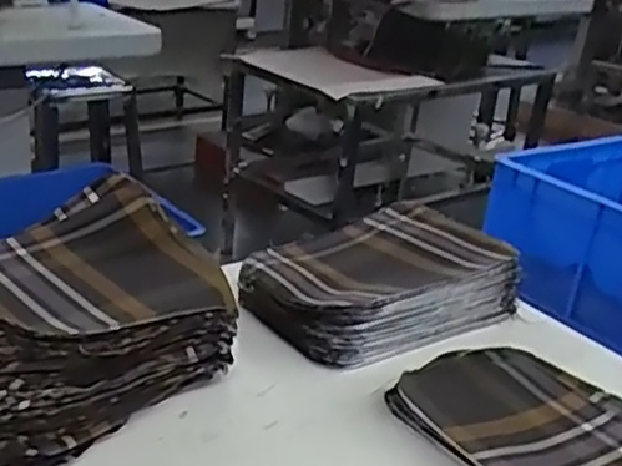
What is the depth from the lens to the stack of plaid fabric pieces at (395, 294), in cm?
63.8
